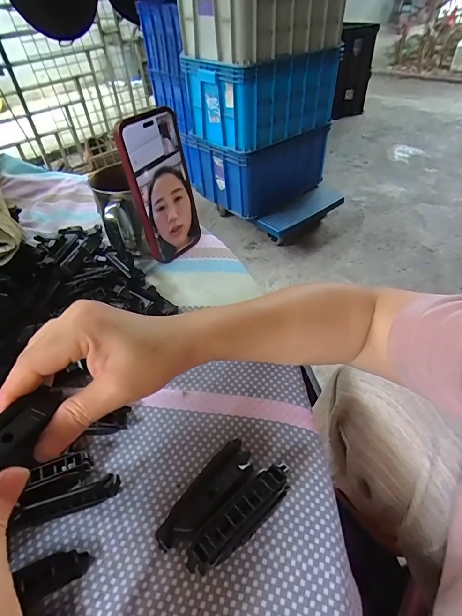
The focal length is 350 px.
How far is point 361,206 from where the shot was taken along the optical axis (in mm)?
2104

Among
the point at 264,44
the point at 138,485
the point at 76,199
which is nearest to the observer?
the point at 138,485

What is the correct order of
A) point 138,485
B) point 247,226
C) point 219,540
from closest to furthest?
point 219,540
point 138,485
point 247,226

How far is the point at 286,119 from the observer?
5.380 ft

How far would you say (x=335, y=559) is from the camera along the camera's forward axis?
0.218 meters

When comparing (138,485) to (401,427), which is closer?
(138,485)

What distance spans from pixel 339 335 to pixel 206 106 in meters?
1.581

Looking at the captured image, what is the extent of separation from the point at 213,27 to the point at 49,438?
1.650 metres

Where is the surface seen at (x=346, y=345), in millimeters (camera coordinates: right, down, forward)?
(102, 33, 312)

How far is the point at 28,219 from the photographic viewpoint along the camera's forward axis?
20.50 inches

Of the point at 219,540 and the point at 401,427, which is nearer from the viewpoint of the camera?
the point at 219,540

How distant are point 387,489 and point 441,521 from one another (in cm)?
5.4

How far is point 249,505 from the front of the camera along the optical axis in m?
0.222

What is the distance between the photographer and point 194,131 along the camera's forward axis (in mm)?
1773

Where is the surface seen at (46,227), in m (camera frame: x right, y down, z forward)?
(-0.269, -0.117, 0.513)

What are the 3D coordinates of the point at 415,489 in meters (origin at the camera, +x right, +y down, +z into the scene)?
(0.179, 0.175, 0.342)

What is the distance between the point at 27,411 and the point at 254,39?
155.9 cm

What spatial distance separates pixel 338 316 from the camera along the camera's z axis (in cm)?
30.2

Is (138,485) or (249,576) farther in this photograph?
(138,485)

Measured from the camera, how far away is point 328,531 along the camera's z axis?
22.8 centimetres

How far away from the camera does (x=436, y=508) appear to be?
0.344 meters

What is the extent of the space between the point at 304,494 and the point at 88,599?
0.479ft

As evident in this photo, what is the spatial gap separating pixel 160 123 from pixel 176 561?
38.4 centimetres
